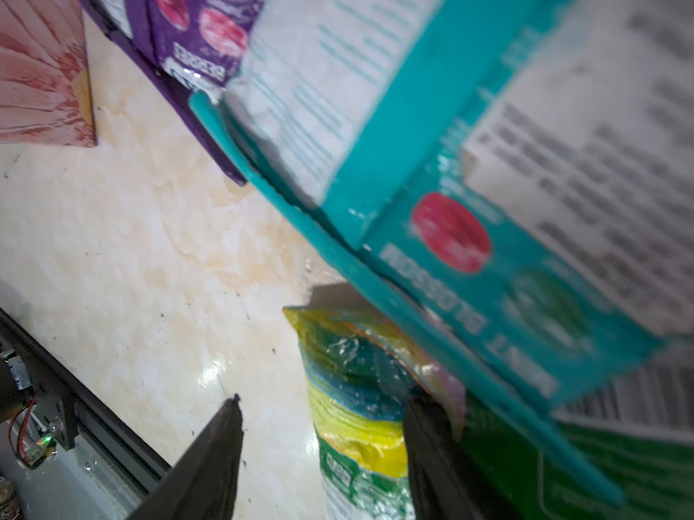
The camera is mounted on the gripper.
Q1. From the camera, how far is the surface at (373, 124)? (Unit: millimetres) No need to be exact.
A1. approx. 65 mm

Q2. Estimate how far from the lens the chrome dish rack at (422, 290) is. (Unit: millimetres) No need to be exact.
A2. This image doesn't seem to have a chrome dish rack in it.

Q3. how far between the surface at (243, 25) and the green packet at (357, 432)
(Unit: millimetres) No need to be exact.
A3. approx. 131 mm

